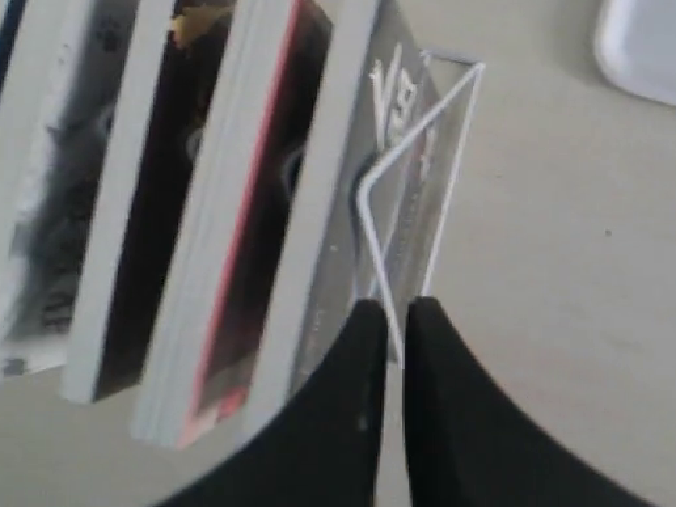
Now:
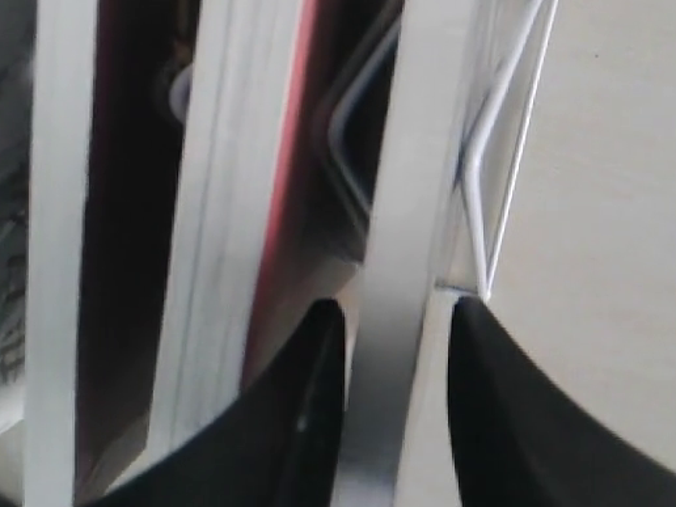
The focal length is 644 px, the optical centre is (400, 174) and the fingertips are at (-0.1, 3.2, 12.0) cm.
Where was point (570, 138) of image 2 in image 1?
[477, 237]
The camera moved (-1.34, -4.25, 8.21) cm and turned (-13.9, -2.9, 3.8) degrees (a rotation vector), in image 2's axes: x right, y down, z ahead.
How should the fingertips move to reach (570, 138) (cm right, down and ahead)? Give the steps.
Same point in image 1: (477, 237)
Lens distortion: small
Corrected for the turn = (477, 237) rotated by (13.9, 2.9, -3.8) degrees = (510, 73)
Parallax in y = 73 - 138 = -65 px
Pixels from centre = 73 - 174 = -101 px
Depth = (focal length × move down - pixels from centre × move ahead) / parallax = (644 × (-4.25) - (-101) × 8.21) / (-65) = (-2737 - (-829.21)) / (-65) = -1907.79 / (-65) = 29.4 cm
Right of the camera = (x - centre x) × depth / focal length = (570 - 400) × 29.4 / 644 = 7.8 cm
Down from the camera = (y - centre y) × depth / focal length = (138 - 174) × 29.4 / 644 = -1.6 cm
From the fingertips = (right, down, depth) - fingertips = (7.8, -1.6, 29.4) - (-0.1, 3.2, 12.0) = (7.9, -4.8, 17.4) cm
If I closed now, would that point be between the fingertips? no
